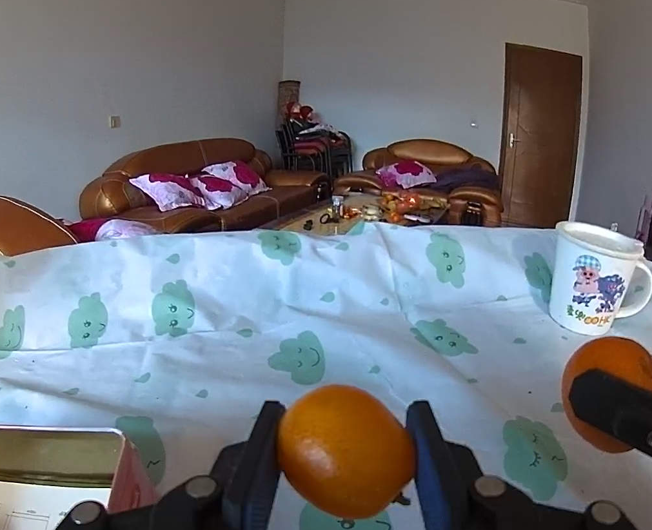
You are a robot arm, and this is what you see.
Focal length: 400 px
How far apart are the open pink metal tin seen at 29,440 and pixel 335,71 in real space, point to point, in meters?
4.778 meters.

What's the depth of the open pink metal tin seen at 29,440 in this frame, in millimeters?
152 millimeters.

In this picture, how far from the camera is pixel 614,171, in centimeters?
281.9 centimeters.

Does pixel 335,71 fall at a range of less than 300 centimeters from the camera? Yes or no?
No.

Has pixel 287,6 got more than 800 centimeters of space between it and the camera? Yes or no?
No.

